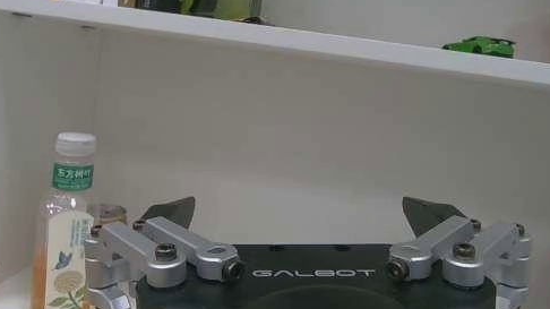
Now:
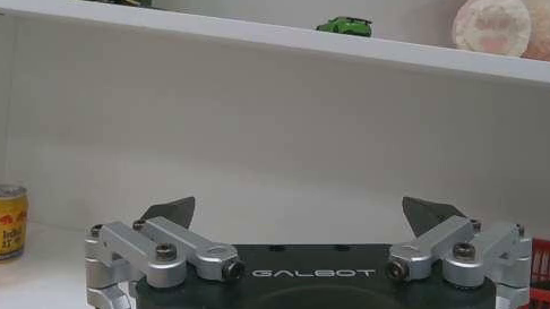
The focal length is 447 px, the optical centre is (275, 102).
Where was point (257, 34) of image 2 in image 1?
[411, 57]
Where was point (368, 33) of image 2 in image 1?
[510, 54]
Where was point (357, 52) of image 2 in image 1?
[517, 76]
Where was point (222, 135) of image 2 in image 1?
[316, 151]
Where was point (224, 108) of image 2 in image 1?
[319, 123]
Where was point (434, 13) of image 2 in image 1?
[539, 28]
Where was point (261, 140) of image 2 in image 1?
[357, 157]
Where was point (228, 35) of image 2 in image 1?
[380, 58]
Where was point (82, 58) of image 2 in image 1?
[170, 72]
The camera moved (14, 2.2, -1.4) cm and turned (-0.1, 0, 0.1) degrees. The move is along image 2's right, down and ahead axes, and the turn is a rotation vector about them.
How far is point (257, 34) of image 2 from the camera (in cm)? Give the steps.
Match in image 1: (411, 57)
Lens distortion: small
Corrected for the turn = (411, 57) rotated by (0.1, 0, -0.1) degrees = (411, 56)
Parallax in x = 411 - 257 = 154 px
Pixels from centre = 411 - 275 = 136 px
Depth = (focal length * move right - pixels from centre * move ahead) / parallax = (447 * 14 - 136 * (-1.4)) / 154 = (6258 - (-190.4)) / 154 = 6448.4 / 154 = 41.9 cm
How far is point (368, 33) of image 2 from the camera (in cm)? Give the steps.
Match in image 1: (510, 54)
Lens distortion: small
Corrected for the turn = (510, 54) rotated by (0.1, 0, -0.1) degrees = (510, 53)
Parallax in x = 510 - 368 = 142 px
Pixels from centre = 510 - 275 = 235 px
Depth = (focal length * move right - pixels from centre * move ahead) / parallax = (447 * 14 - 235 * (-1.4)) / 142 = (6258 - (-329)) / 142 = 6587 / 142 = 46.4 cm
